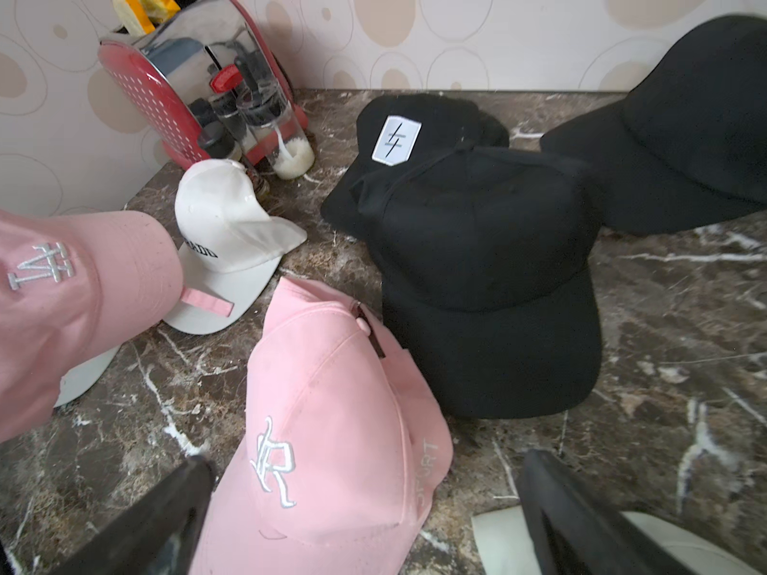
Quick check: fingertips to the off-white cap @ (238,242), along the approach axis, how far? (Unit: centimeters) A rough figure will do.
27 centimeters.

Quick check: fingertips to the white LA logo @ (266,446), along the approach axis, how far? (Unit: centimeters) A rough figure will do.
7 centimeters.

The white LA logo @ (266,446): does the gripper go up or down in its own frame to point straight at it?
Down.

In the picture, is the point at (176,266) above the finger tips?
Yes.

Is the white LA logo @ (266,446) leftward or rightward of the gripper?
Left.

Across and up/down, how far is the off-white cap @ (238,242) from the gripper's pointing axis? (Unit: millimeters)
Left by 145 millimeters / down by 29 millimeters.

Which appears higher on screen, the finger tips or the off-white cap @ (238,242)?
The off-white cap @ (238,242).

